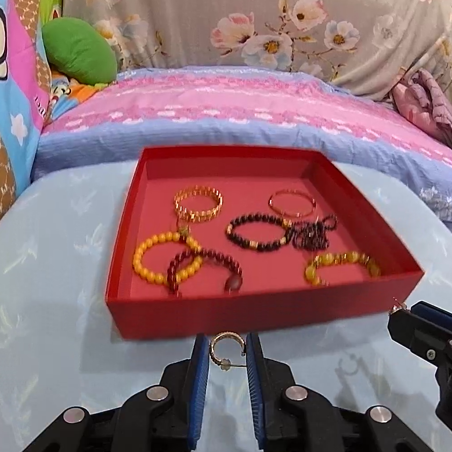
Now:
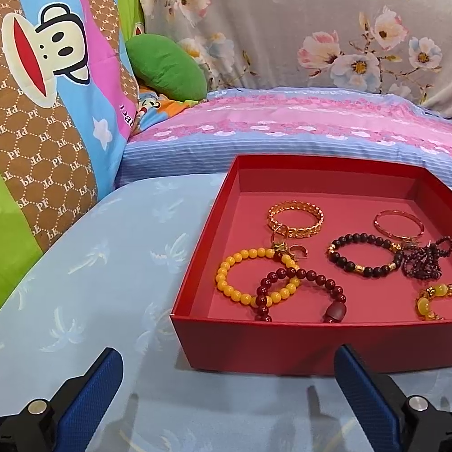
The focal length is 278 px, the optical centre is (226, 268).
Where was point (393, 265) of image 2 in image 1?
[284, 240]
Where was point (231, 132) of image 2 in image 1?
[139, 120]
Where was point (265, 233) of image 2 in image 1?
[171, 218]
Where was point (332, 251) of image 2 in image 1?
[229, 231]
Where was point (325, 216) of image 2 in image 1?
[224, 200]
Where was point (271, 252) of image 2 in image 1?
[177, 235]
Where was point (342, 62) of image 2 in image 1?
[255, 42]
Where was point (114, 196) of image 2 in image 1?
[32, 191]
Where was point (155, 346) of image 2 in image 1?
[91, 326]
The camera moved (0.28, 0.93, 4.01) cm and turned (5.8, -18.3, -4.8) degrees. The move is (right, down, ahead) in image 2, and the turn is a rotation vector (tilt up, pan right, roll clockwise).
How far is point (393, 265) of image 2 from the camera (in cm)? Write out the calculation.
Same point in image 1: (284, 240)
Lens distortion: too large to triangulate
Estimated depth ~ 19.8 cm
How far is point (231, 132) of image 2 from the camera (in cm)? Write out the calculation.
Same point in image 1: (139, 120)
Lens distortion: too large to triangulate
Estimated depth ~ 45.1 cm
